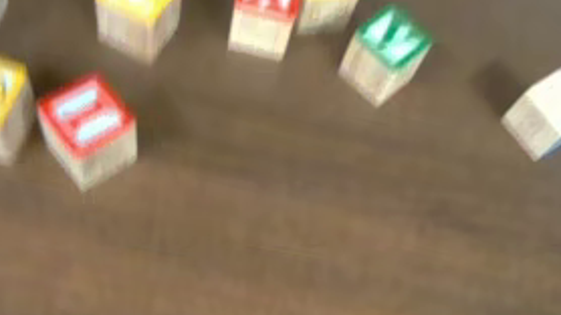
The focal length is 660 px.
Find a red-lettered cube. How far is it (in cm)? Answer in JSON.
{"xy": [87, 120], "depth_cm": 27.4}
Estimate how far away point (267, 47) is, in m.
0.338
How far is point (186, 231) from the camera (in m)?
0.297
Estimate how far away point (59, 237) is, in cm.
28.3
